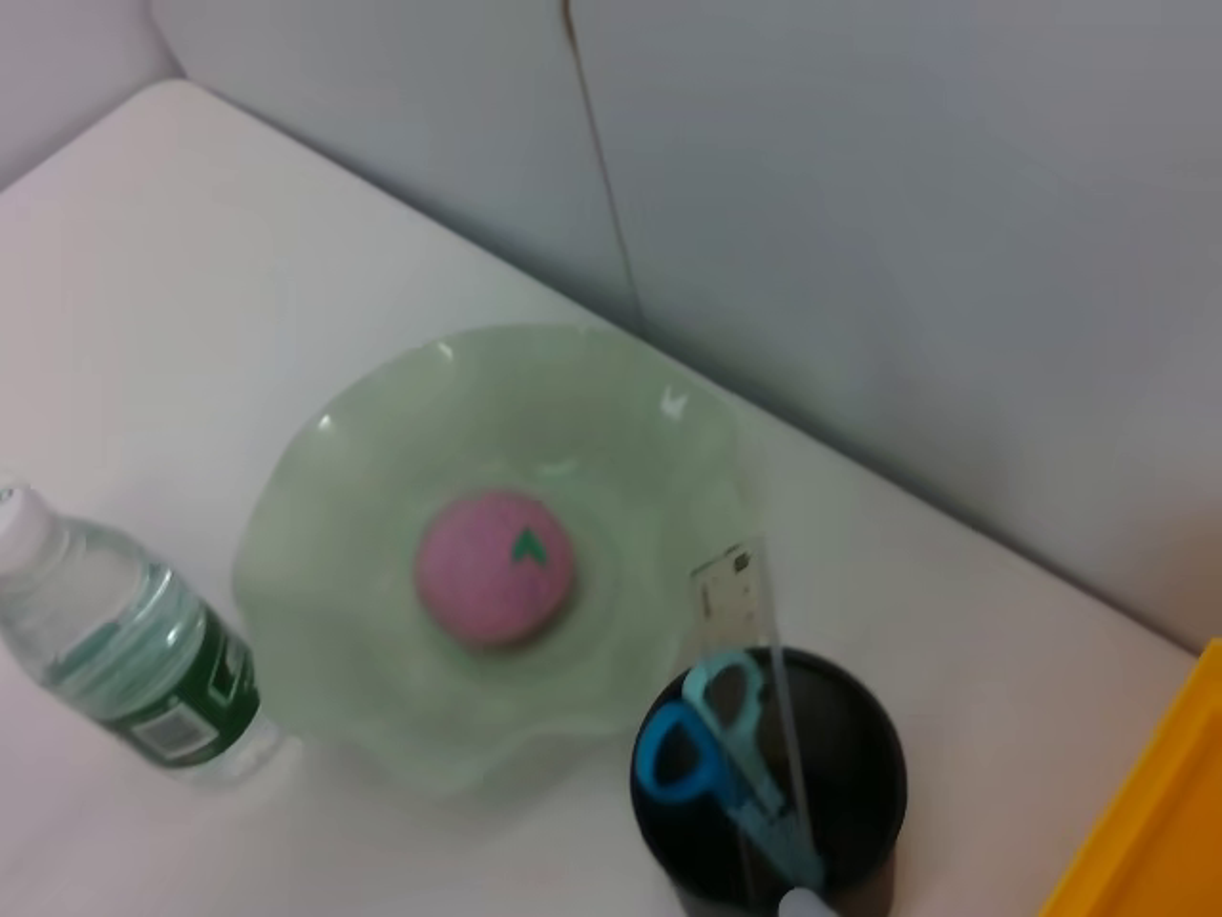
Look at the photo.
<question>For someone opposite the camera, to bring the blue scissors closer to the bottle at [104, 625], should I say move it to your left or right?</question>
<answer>Right</answer>
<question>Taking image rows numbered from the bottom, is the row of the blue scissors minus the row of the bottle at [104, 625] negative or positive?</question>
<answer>Negative</answer>
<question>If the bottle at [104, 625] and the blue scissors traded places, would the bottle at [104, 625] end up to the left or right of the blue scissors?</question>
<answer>Right</answer>
